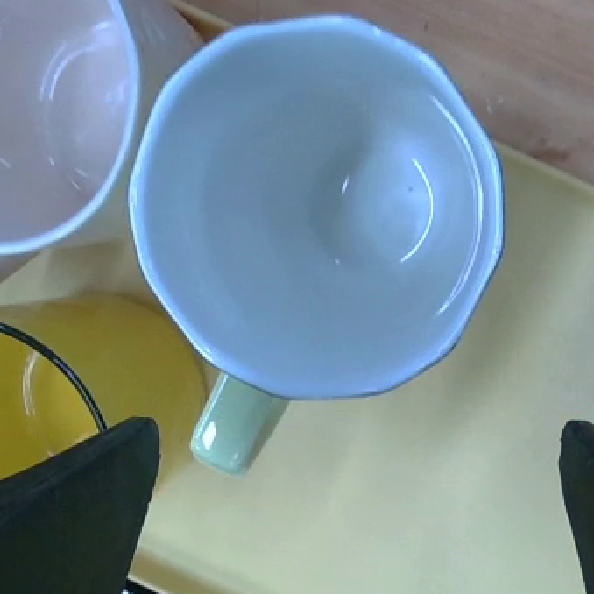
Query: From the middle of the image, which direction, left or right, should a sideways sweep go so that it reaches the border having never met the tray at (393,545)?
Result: Left
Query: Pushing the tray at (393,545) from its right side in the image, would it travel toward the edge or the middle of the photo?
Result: The middle
